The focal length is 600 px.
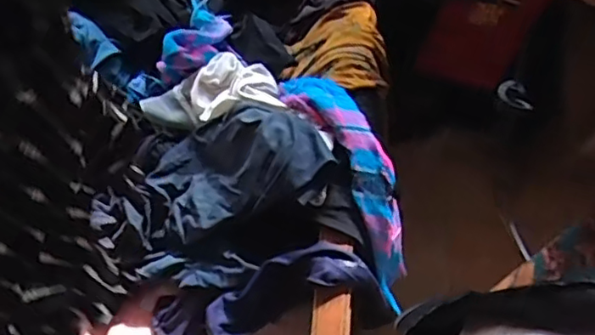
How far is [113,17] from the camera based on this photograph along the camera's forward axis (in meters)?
0.984

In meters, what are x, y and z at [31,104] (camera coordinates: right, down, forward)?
(-0.169, -0.040, 0.388)

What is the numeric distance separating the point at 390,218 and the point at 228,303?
23.5 centimetres

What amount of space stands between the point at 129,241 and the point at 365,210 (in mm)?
342

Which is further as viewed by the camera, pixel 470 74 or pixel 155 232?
pixel 470 74

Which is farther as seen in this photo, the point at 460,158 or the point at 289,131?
the point at 460,158

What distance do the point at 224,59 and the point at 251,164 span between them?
19.6 centimetres

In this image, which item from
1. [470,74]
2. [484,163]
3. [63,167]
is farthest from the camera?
[484,163]

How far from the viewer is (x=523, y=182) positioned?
149.1 centimetres

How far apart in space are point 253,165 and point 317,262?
5.82 inches

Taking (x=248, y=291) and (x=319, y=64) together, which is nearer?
(x=248, y=291)

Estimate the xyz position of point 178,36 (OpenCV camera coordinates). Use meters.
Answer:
(-0.171, -0.189, 0.876)

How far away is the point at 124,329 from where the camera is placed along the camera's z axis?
0.860 metres

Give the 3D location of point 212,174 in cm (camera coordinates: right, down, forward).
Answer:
(-11.5, 1.0, 81.9)

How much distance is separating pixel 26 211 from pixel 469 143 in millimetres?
1164

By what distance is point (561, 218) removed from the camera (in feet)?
5.074

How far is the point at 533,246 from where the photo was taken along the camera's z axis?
1600 millimetres

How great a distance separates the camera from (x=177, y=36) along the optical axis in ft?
2.870

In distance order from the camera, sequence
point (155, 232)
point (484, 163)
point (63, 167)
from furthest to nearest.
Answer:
1. point (484, 163)
2. point (155, 232)
3. point (63, 167)

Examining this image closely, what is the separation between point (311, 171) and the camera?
738mm

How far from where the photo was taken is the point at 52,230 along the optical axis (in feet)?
1.652

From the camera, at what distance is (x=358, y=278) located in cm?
71.4

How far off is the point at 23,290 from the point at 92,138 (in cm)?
13.6
